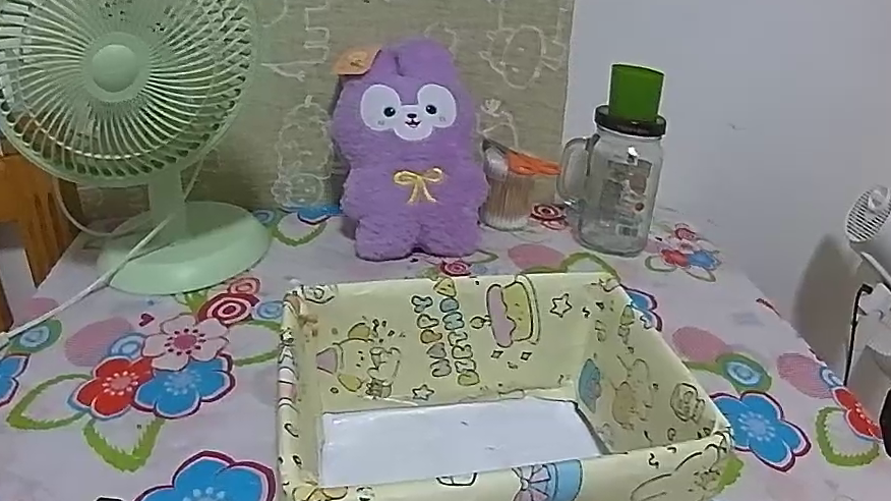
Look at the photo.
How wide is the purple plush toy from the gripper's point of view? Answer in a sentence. The purple plush toy measures 12.5 centimeters across.
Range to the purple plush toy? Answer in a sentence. The distance from the camera to the purple plush toy comes out to 56.3 centimeters.
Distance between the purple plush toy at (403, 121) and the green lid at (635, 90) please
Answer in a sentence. The segment joining the purple plush toy at (403, 121) and the green lid at (635, 90) has a length of 22.4 centimeters.
